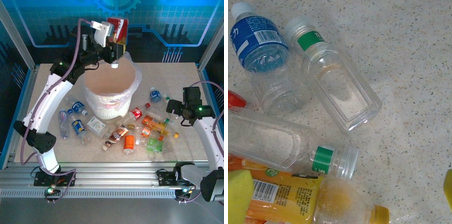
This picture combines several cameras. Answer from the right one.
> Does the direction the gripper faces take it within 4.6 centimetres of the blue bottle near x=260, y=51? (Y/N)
N
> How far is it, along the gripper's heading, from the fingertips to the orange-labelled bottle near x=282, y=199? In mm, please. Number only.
70
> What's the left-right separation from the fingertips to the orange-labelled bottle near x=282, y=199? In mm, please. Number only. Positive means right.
-67
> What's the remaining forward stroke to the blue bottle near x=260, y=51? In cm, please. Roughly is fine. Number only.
17
